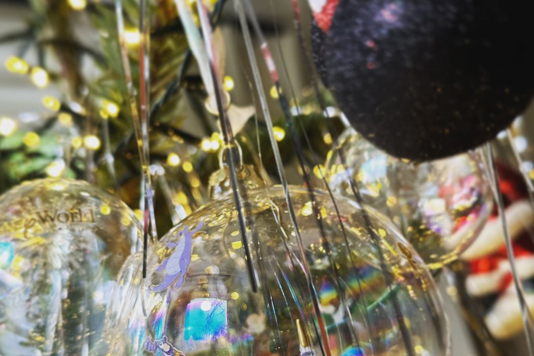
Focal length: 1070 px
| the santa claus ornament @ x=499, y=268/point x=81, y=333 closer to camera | point x=81, y=333 |
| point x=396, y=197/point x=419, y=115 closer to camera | point x=419, y=115 |
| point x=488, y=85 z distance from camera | 26.5 cm |
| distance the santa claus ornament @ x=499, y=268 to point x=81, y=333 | 30.1 cm |
